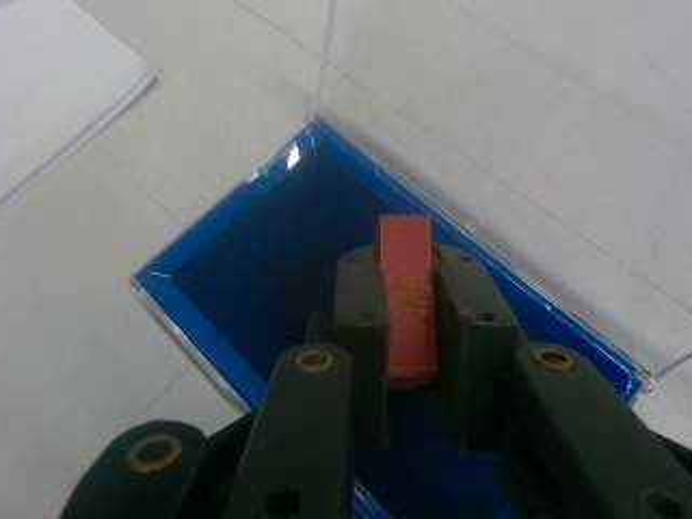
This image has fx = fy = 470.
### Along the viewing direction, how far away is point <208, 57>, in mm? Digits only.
206

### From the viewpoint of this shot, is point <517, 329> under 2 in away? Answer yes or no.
no

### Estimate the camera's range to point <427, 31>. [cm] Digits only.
20.0

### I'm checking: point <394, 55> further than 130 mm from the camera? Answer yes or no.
yes

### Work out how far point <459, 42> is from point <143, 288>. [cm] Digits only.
15.8

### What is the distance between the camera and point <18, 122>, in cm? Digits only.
20.1

